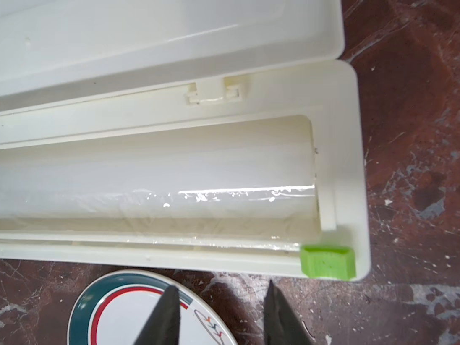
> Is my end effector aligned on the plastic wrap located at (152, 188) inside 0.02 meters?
no
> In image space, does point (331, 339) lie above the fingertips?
no
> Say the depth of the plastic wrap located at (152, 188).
approx. 0.159 meters
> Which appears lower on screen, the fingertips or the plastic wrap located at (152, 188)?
the fingertips
